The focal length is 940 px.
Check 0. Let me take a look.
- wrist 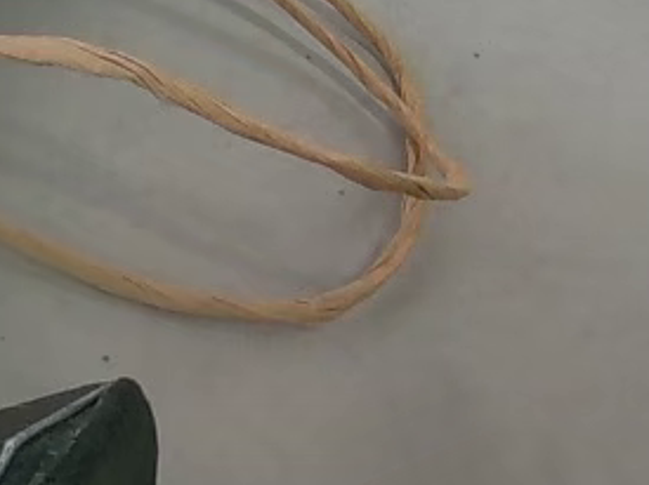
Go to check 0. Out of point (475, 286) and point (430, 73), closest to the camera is point (475, 286).
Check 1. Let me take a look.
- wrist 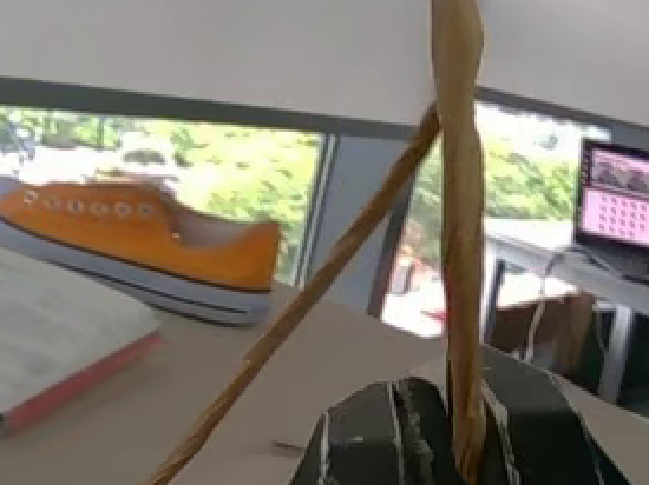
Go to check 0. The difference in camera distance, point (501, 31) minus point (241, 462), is 7 cm.
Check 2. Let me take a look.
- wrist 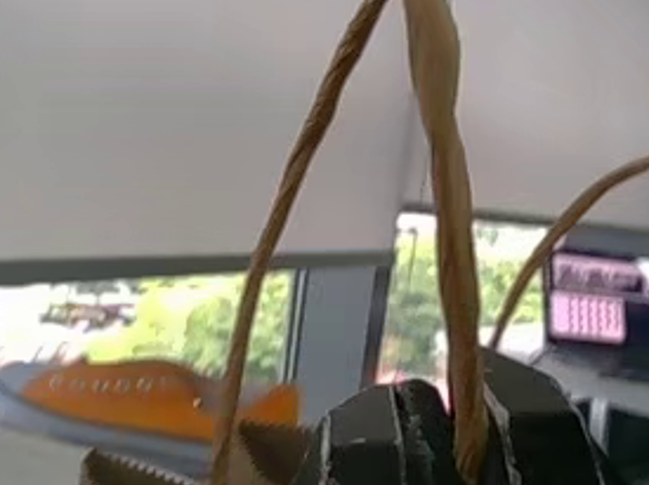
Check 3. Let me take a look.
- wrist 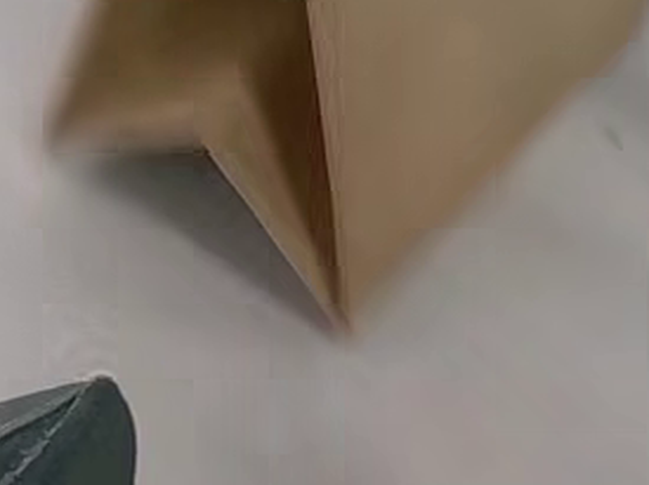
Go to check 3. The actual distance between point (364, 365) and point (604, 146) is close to 11 cm.
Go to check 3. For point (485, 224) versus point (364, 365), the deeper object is point (485, 224).
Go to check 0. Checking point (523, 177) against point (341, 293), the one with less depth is point (341, 293).
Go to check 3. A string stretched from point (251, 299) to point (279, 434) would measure 3 cm.
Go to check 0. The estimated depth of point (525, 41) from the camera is 19 cm.
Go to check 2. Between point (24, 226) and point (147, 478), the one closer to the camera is point (147, 478).
